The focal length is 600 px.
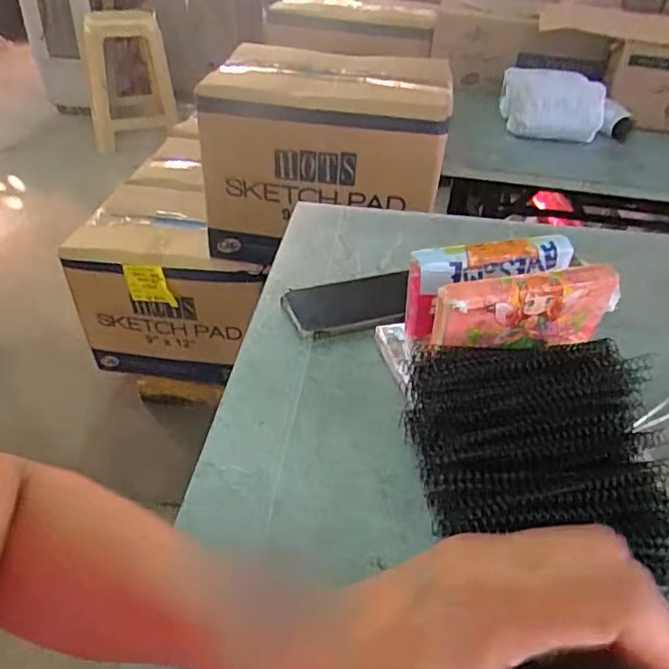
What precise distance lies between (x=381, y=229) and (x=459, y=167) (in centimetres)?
60.3

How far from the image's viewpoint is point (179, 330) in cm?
147.5

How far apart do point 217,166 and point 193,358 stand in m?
0.511

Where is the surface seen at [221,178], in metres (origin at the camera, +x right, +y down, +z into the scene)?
(-0.237, -0.326, 1.252)

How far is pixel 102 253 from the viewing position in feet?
4.556

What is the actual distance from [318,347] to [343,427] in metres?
0.110

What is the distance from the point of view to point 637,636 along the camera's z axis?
147mm

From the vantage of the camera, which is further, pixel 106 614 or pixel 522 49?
pixel 522 49

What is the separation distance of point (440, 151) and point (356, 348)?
2.413 ft

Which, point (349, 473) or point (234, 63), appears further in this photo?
point (234, 63)

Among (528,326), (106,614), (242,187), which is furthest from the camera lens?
(242,187)

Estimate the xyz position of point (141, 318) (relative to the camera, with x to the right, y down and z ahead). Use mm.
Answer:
(-477, -39, 1474)

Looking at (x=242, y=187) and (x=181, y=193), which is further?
(x=181, y=193)

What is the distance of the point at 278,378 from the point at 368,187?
2.446 ft

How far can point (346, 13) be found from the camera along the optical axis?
2.063 m

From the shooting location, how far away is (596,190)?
4.381ft

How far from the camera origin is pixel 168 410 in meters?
1.710

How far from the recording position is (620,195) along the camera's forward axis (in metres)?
1.344

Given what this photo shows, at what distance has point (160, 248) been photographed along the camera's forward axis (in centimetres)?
138.1

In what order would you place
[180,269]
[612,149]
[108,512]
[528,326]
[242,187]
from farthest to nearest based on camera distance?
[612,149]
[180,269]
[242,187]
[528,326]
[108,512]

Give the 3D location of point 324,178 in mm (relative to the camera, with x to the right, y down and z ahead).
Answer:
(-21, -313, 1203)

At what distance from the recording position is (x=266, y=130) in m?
1.171

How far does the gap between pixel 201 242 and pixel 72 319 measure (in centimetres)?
71.0
